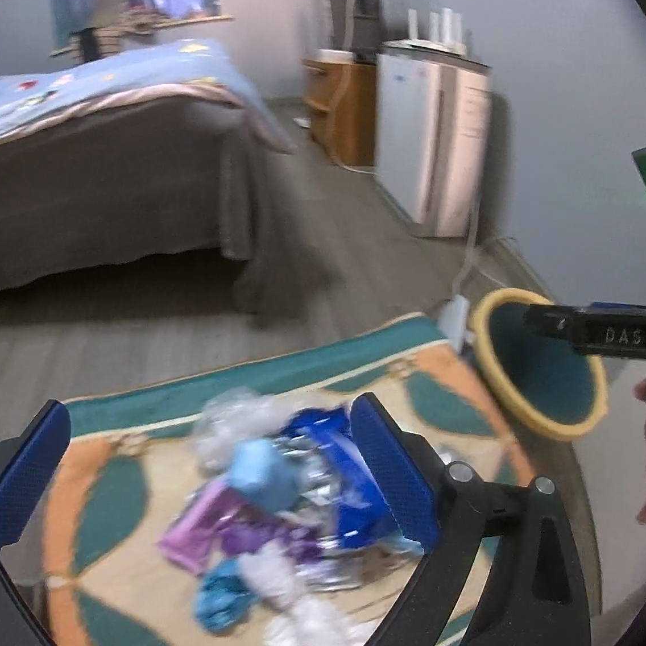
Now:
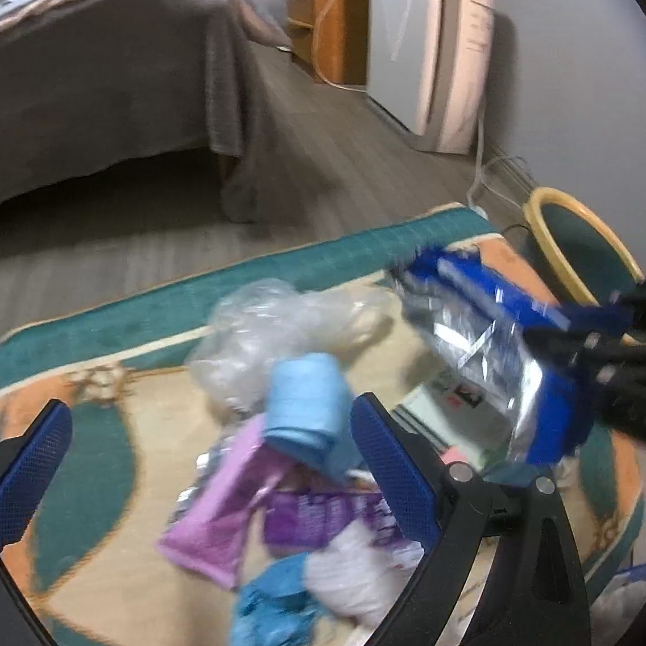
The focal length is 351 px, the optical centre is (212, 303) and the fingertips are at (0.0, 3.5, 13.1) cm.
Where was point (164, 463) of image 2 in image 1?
[167, 498]
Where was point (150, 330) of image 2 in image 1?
[163, 413]
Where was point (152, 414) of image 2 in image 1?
[161, 467]
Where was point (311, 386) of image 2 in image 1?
[254, 458]
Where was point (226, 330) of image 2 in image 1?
[209, 420]
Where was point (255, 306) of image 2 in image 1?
[228, 406]
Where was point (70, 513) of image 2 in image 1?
[101, 524]
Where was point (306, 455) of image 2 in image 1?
[250, 499]
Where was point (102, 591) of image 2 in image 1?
[117, 574]
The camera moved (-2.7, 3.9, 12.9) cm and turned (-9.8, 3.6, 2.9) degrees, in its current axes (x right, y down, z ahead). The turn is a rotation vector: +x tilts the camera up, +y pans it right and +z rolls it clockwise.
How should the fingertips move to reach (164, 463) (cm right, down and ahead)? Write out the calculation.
Same point in image 1: (167, 498)
Lens distortion: too large to triangulate
Estimated depth ≈ 20.0 cm
Right of the camera ≈ -3.0 cm
Down from the camera ≈ 9.9 cm
Offset = (right, down, depth) - fingertips = (-3.0, 9.9, 20.0) - (0.0, 3.5, 13.1) = (-3.0, 6.4, 6.9) cm
If I closed now, would that point be between the fingertips? no
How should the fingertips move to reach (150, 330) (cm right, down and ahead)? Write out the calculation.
Same point in image 1: (163, 413)
Lens distortion: too large to triangulate
Estimated depth ≈ 25.1 cm
Right of the camera = (x - centre x) * depth / focal length = (150 - 212) * 25.1 / 351 = -4.4 cm
Down from the camera = (y - centre y) * depth / focal length = (330 - 303) * 25.1 / 351 = 1.9 cm
Offset = (right, down, depth) - fingertips = (-4.4, 1.9, 25.1) - (0.0, 3.5, 13.1) = (-4.4, -1.6, 12.0) cm
If I closed now, would that point be between the fingertips? no
